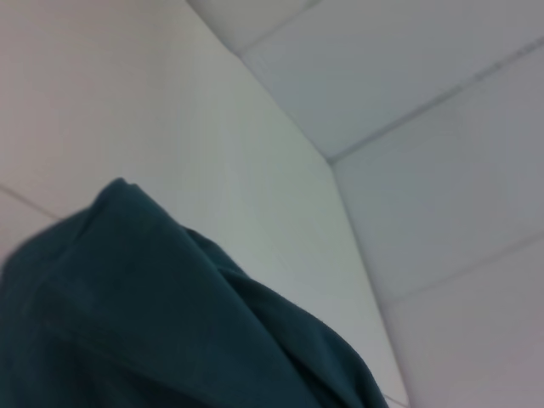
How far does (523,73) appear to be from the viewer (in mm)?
974

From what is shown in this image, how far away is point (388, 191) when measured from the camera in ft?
3.490

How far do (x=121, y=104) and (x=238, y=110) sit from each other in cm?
32.6

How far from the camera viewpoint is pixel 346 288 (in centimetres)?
85.1

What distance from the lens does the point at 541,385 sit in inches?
30.32

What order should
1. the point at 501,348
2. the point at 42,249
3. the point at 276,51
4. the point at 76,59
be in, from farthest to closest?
1. the point at 276,51
2. the point at 501,348
3. the point at 76,59
4. the point at 42,249

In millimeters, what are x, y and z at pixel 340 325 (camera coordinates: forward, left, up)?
(742, -106, -168)

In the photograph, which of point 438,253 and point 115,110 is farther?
point 438,253

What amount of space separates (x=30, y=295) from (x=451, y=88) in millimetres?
966

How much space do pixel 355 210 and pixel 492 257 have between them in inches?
11.62

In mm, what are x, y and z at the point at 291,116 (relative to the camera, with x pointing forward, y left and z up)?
(1070, -53, 189)

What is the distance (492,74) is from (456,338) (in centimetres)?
51.3

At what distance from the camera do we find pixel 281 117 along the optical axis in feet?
3.356

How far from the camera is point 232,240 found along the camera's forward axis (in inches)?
22.35

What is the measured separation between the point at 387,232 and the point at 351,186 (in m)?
0.144

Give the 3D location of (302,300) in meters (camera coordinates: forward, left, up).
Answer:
(0.659, -0.046, -0.118)

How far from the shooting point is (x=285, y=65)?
973 mm

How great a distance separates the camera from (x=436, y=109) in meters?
1.067

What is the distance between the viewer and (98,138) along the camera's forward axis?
441 mm

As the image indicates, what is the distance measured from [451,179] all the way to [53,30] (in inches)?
29.93

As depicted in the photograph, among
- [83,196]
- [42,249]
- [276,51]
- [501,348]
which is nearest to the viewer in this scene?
[42,249]

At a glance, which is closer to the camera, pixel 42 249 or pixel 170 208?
pixel 42 249

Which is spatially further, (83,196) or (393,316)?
(393,316)
